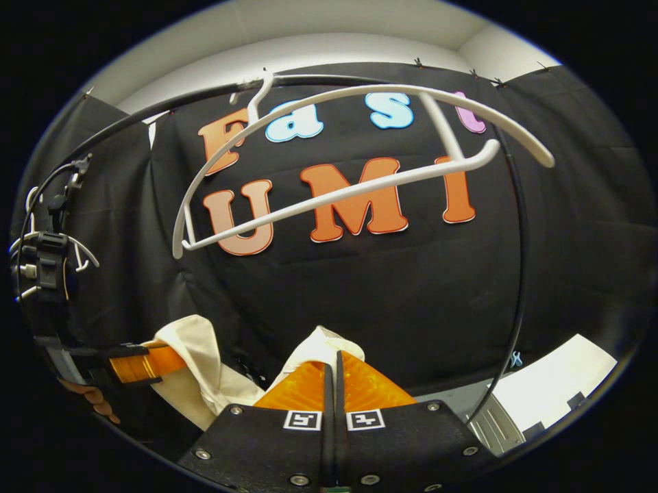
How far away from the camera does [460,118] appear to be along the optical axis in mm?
709

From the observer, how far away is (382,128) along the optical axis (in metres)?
0.74

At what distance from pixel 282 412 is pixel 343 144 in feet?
2.87

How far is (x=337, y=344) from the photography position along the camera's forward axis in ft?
0.47

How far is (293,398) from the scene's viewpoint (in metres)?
0.08

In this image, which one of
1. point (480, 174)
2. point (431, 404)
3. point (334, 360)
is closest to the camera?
point (431, 404)

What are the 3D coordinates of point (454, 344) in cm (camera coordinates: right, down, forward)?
(56.4, 49.7, 77.0)

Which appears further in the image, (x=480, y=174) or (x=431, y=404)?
(x=480, y=174)

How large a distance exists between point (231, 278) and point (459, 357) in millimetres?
1114

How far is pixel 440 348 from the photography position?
2.540 ft

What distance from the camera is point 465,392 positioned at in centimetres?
71.7

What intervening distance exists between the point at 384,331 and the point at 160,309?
3.145 feet

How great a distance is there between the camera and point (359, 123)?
0.75 m

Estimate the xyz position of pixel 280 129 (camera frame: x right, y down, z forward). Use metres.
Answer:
(-0.201, -0.551, 0.774)

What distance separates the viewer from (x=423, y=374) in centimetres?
78.6

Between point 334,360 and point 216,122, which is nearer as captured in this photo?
point 334,360

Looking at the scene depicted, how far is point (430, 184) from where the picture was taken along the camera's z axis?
74.5 cm

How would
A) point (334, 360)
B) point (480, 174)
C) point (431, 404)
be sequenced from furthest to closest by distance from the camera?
1. point (480, 174)
2. point (334, 360)
3. point (431, 404)

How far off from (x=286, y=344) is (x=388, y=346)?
0.43 meters

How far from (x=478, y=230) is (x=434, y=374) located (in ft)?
2.56

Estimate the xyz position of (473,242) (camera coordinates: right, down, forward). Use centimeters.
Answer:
(58.6, -2.1, 74.7)

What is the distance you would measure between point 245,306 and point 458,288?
878mm

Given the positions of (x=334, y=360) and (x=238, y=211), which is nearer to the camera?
(x=334, y=360)
